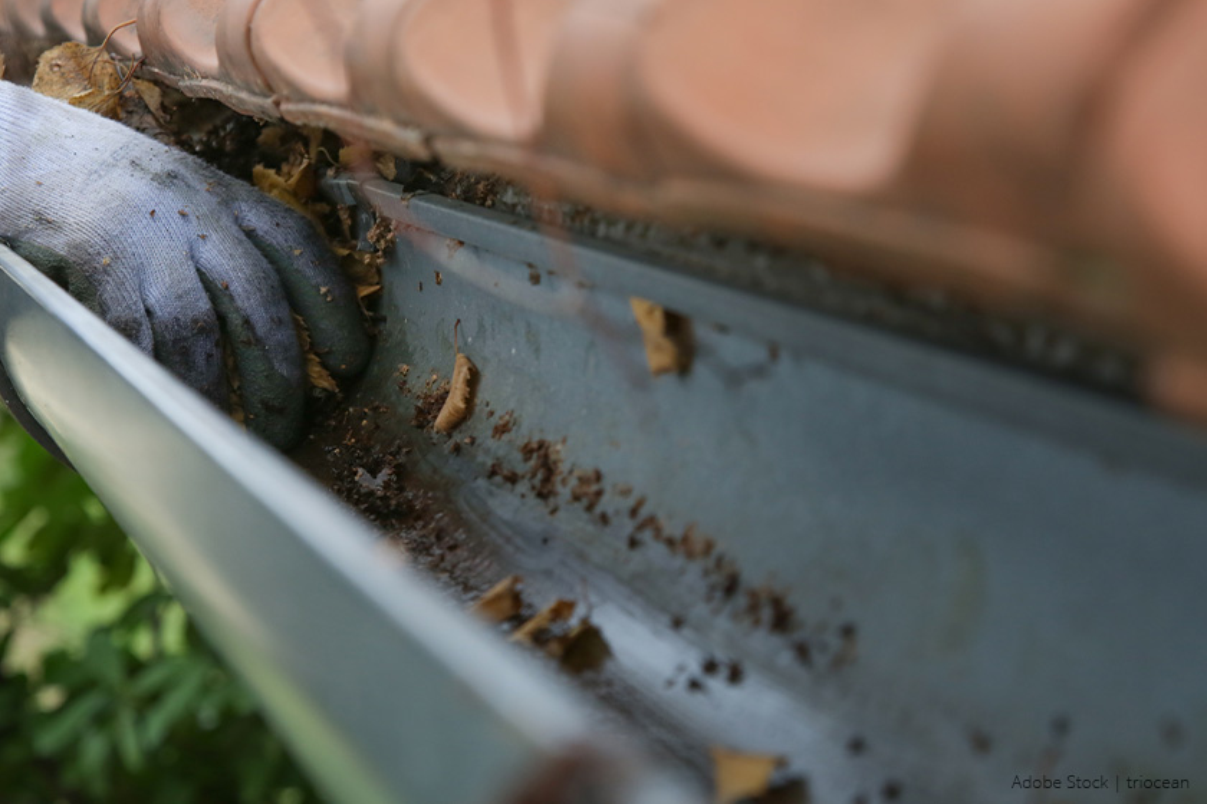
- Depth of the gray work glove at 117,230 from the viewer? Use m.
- 0.533 m
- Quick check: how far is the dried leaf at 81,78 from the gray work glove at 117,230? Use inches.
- 4.0 in
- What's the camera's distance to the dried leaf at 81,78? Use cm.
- 60.5 cm
